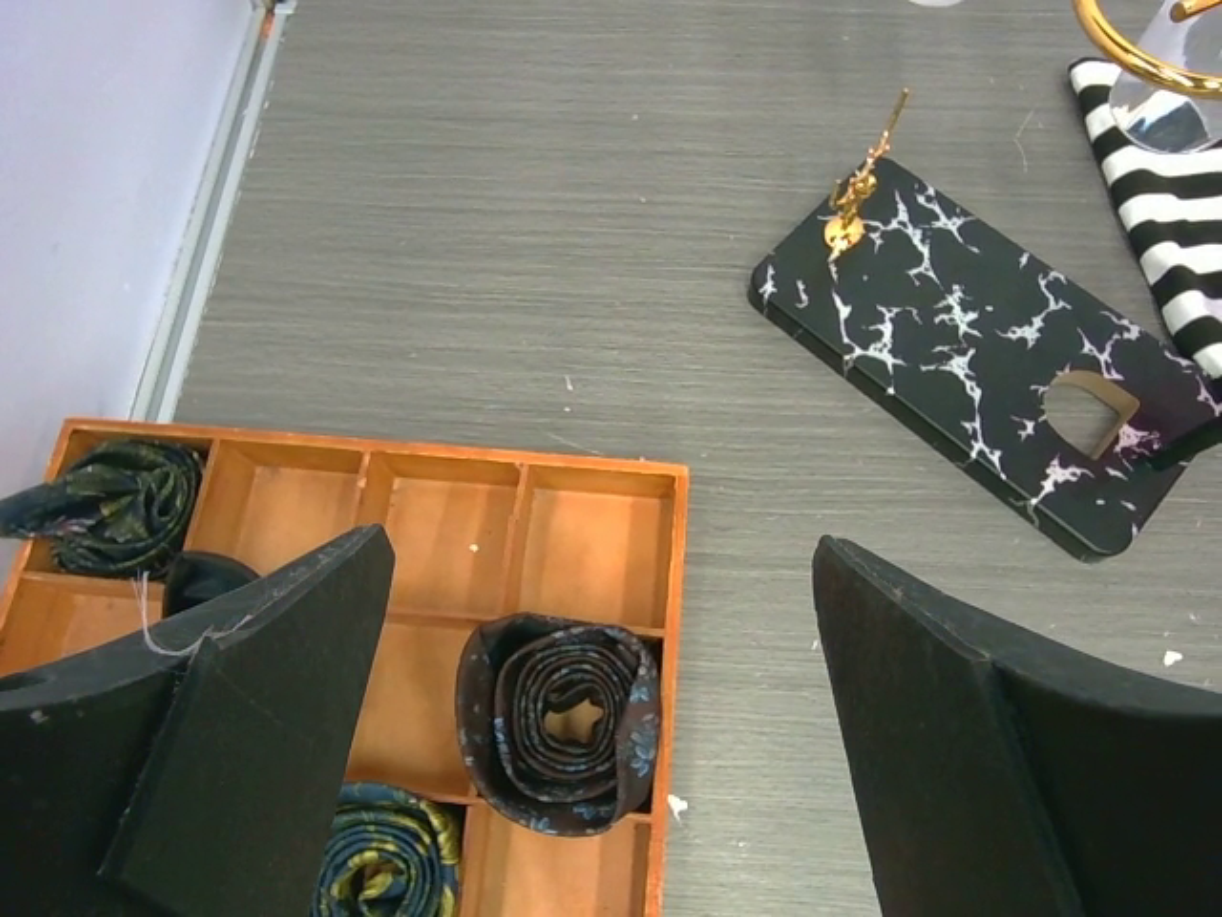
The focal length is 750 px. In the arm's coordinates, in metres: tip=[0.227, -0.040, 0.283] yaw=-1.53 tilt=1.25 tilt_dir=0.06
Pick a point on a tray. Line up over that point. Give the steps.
Tray: at (541, 511)
Going straight down, the gripper lands at: (616, 666)
Gap right in the image ~ -0.045 m
Gap up in the image ~ 0.091 m
Image right, in the arm's axes = (cos(yaw), sin(yaw)) = (cos(-1.53), sin(-1.53)) = (0.041, -0.999)
Image up, in the arm's axes = (-sin(yaw), cos(yaw)) = (0.999, 0.041)
Move = gap right * image right + gap up * image up = -0.045 * (0.041, -0.999) + 0.091 * (0.999, 0.041) = (0.089, 0.049) m
Goal = tip + move = (0.227, -0.040) + (0.089, 0.049) = (0.316, 0.009) m
Distance to move = sqrt(0.089**2 + 0.049**2) = 0.102 m
Lined up before the move (within 0.02 m)? 0.102 >= 0.02, so no
